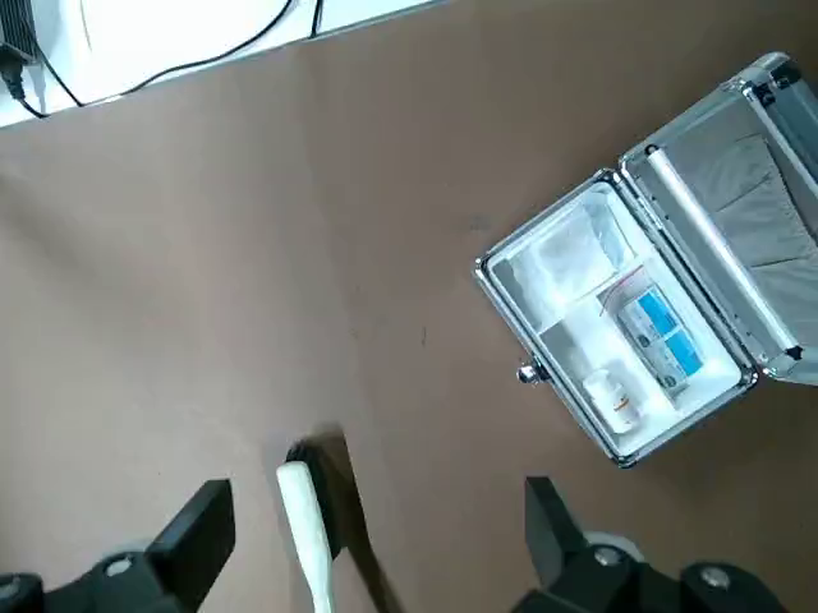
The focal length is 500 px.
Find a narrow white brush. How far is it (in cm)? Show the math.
Position in the image: (302, 507)
Edge pixels: (294, 541), (327, 533)
Size in pixels = sqrt((327 - 294)^2 + (541 - 533)^2) = 34 px
Real size: about 3.8 cm
Distance = focal length * real size / size in pixels = 500 * 3.8 / 34 = 55.9 cm
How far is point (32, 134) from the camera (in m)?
0.618
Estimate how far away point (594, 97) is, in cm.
56.8
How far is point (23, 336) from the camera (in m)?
0.635
